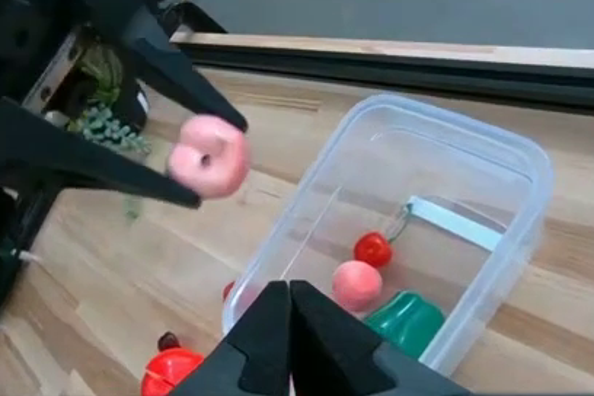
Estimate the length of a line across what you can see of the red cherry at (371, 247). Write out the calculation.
Real size ≈ 2.5 cm
Opposite edges: (357, 242), (393, 256)
Size in pixels = sqrt((393 - 357)^2 + (256 - 242)^2) = 39 px
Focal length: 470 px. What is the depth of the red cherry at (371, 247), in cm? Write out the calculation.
Distance = focal length * real size / size in pixels = 470 * 2.5 / 39 = 30.1 cm
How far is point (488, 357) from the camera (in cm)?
27.0
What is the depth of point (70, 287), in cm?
56.4
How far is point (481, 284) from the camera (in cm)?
20.8
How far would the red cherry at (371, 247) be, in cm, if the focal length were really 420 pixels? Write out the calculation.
Distance = focal length * real size / size in pixels = 420 * 2.5 / 39 = 26.9 cm
